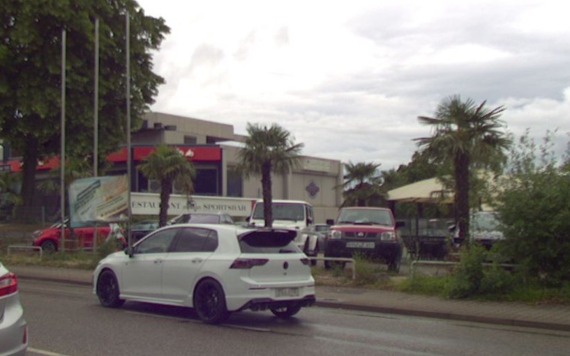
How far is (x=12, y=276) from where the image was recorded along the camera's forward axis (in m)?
5.12

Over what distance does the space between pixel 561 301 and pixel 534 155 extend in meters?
3.32

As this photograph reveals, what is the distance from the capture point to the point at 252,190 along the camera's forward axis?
155 ft

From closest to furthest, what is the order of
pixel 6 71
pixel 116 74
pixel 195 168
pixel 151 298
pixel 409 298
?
pixel 151 298 < pixel 409 298 < pixel 195 168 < pixel 6 71 < pixel 116 74

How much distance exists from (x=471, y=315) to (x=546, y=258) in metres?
2.86

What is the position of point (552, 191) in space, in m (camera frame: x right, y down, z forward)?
(4.63, 0.24, 12.64)

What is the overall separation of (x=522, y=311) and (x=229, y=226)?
16.8 ft

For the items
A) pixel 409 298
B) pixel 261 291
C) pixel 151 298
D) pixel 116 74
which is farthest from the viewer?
pixel 116 74

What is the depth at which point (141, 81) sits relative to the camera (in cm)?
3097

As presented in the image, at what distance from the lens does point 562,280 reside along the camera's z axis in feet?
42.8

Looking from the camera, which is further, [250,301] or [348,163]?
[348,163]

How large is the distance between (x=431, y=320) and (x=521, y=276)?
10.3 ft

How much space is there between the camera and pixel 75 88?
2836 cm

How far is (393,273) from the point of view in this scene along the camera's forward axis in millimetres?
16394

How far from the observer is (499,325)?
10.6 m

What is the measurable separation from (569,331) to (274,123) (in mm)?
9800

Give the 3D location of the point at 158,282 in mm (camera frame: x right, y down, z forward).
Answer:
(-1983, 1578, 10651)

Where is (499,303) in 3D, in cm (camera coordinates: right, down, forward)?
(375, 216, 1257)

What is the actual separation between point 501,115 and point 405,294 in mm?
4162

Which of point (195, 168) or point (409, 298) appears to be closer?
point (409, 298)

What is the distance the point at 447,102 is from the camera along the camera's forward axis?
48.1ft

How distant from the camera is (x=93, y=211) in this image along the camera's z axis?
20.9 m

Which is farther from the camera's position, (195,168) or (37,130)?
(37,130)
